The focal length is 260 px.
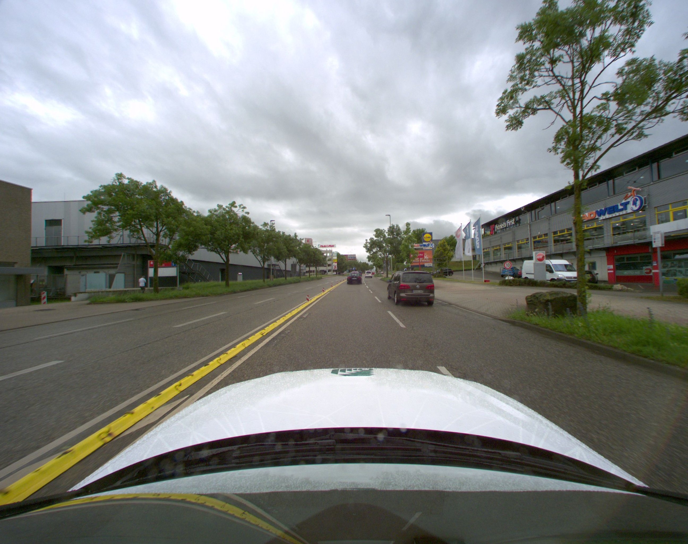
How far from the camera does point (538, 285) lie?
17482 mm

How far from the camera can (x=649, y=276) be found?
2415cm

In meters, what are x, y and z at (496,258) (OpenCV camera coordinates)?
(27.55, -2.14, 48.02)

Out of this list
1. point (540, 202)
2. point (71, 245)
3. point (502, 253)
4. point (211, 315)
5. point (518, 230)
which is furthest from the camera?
point (502, 253)

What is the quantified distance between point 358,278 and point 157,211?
20094mm

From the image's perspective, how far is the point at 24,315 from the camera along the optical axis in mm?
11808

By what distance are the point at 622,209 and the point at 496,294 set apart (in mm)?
24632

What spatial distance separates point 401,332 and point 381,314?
2.69 meters

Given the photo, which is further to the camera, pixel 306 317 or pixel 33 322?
pixel 33 322

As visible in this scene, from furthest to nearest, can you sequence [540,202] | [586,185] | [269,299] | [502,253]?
[502,253] > [540,202] > [269,299] > [586,185]

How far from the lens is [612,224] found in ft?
89.9

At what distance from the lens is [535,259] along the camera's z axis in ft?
67.4

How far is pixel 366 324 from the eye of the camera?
7364 mm

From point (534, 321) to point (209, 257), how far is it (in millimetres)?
47847

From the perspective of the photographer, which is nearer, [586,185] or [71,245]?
[586,185]

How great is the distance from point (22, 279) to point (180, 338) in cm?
2863

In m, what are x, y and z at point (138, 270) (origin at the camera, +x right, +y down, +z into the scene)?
(-25.50, 0.00, 31.21)

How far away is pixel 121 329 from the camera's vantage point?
315 inches

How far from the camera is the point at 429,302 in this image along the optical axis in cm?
1149

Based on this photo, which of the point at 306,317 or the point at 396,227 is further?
the point at 396,227

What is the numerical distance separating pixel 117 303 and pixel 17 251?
50.1 ft

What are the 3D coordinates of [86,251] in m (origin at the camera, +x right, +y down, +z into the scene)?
(-32.40, -2.25, 31.81)

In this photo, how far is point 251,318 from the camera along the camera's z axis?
29.6ft
